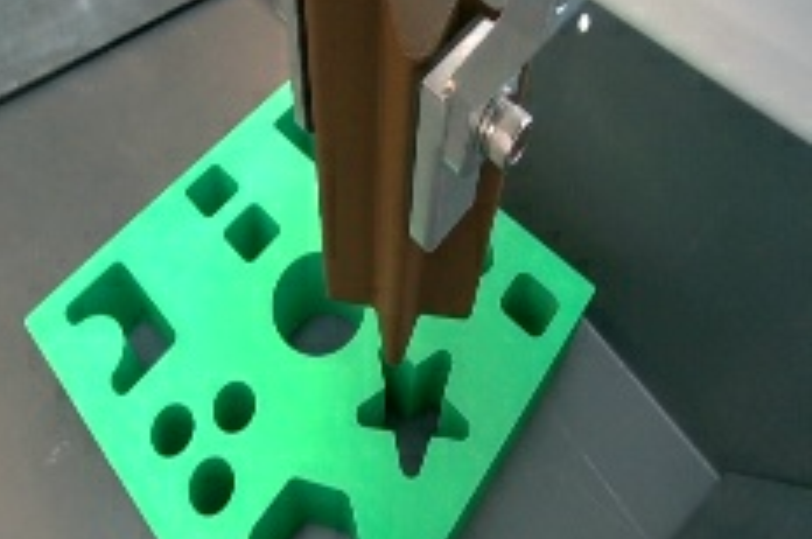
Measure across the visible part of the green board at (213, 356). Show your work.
True size ≈ 23.9 cm
Endpoints: (75, 274), (468, 510)
Size in pixels = sqrt((468 - 75)^2 + (510 - 274)^2) = 458 px
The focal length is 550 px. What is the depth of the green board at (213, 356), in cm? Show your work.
Distance from the camera = focal length * true size / size in pixels = 550 * 23.9 / 458 = 28.7 cm
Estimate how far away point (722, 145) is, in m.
0.265
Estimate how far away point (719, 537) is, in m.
0.273
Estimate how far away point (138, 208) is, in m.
0.409
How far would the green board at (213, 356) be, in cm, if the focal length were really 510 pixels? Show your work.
Distance from the camera = focal length * true size / size in pixels = 510 * 23.9 / 458 = 26.6 cm
